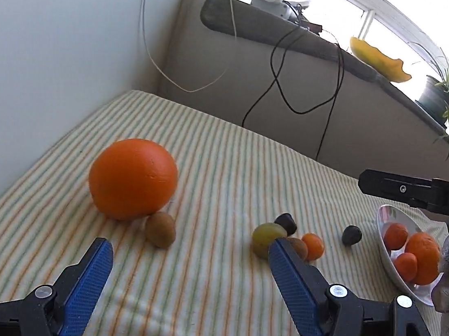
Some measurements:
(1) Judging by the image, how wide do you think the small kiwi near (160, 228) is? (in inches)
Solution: 1 in
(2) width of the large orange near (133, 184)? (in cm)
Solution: 7 cm
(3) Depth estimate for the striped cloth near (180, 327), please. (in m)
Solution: 0.15 m
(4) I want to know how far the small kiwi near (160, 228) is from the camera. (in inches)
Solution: 7 in
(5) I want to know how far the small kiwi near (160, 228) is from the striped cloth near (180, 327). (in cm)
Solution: 8 cm
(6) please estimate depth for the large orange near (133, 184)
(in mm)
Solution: 177 mm
